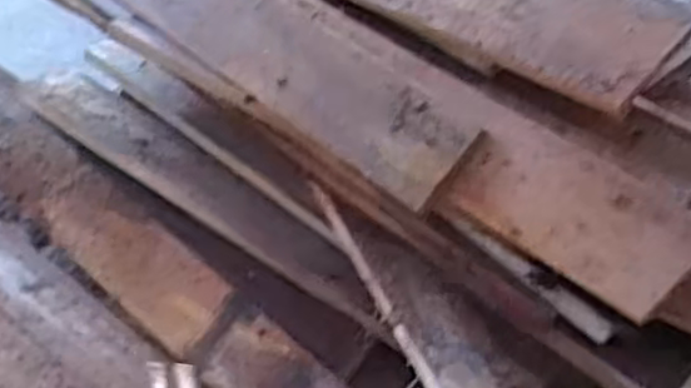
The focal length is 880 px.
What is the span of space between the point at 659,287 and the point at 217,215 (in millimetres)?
362

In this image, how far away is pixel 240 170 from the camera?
0.777 meters

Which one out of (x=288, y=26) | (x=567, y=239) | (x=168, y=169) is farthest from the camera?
(x=168, y=169)

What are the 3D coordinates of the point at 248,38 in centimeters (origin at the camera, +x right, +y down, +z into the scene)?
(-7.4, -11.7, 66.4)

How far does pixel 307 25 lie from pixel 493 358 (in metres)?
0.268

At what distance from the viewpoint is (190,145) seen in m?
0.795

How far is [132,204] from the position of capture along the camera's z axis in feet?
2.458

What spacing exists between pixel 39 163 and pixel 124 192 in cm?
8.8

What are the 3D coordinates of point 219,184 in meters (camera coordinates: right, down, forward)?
(-0.112, -0.008, 0.772)

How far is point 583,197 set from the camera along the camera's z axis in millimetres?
570

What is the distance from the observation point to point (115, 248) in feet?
2.409

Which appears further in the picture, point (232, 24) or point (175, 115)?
point (175, 115)

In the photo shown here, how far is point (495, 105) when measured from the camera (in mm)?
598

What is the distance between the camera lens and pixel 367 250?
26.01 inches

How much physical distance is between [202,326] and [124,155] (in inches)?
6.98

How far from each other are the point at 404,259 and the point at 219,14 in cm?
23.4

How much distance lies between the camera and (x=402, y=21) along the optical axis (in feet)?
2.122

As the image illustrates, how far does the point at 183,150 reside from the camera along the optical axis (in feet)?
2.596

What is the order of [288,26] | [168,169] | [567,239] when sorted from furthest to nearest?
[168,169] → [288,26] → [567,239]

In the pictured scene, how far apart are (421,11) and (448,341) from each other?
231mm

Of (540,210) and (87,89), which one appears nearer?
(540,210)

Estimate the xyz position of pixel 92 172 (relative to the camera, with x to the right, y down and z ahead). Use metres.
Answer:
(-0.224, -0.020, 0.762)

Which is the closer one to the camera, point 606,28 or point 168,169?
point 606,28
